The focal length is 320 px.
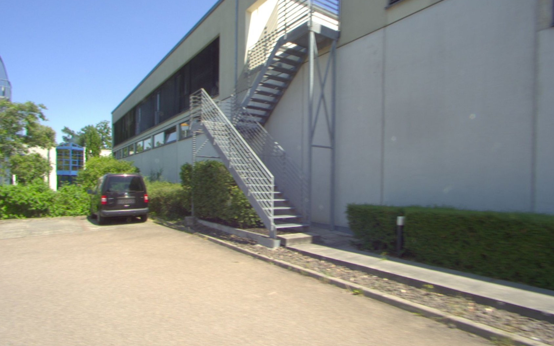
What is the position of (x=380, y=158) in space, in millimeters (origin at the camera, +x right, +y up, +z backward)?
(2442, 321, -7626)

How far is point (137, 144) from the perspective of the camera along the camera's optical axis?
28530 millimetres

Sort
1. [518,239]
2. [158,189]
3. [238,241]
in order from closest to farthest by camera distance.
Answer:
[518,239], [238,241], [158,189]

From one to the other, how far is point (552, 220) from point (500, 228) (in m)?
0.58

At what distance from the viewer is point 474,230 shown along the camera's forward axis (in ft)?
15.9

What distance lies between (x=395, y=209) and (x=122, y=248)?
6234 millimetres

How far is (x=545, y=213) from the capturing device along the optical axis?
5.11 meters

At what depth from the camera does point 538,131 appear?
524 centimetres

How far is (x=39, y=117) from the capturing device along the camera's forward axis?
16.3m

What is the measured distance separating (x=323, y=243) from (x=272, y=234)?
1148mm

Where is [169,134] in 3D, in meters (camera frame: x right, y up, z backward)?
(-7.23, 2.47, -21.75)

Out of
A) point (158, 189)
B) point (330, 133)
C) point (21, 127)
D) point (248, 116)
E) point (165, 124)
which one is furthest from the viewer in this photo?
point (165, 124)

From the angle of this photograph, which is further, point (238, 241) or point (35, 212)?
point (35, 212)

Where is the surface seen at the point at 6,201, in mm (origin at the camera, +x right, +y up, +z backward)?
(-11083, -1137, -13002)

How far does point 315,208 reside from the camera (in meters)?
9.34

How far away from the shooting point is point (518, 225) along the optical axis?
4343 millimetres

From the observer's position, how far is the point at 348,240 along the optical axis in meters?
7.48

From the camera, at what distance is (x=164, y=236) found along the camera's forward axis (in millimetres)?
9130

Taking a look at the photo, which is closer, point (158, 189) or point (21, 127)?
point (158, 189)

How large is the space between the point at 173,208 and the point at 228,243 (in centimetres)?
523

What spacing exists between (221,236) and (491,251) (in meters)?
6.11

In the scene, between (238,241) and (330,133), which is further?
(330,133)

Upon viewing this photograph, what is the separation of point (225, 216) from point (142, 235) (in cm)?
253
